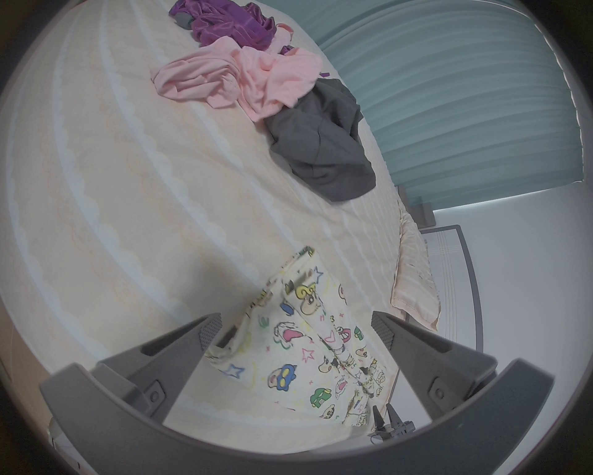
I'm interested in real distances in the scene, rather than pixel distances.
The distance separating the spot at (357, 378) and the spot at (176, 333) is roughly 16.1 inches.
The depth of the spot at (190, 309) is 4.8 inches.
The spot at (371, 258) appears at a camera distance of 17.1 inches.
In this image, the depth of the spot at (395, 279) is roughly 24.6 inches.
